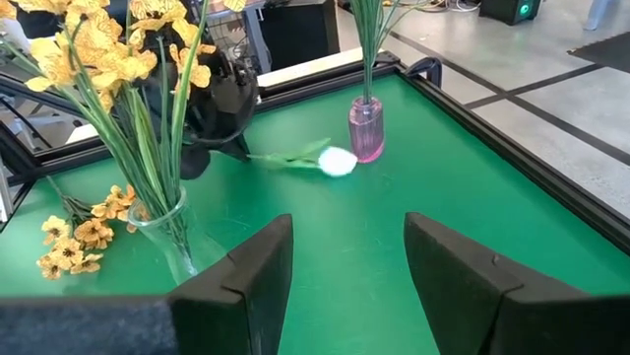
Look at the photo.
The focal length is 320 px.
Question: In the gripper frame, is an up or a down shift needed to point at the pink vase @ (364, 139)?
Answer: Down.

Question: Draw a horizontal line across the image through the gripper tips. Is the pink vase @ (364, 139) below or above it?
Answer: Above.

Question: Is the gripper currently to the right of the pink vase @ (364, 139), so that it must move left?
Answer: No.

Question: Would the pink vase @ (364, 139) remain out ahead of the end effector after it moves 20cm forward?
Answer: Yes.

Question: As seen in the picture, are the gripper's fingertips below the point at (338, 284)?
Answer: No.

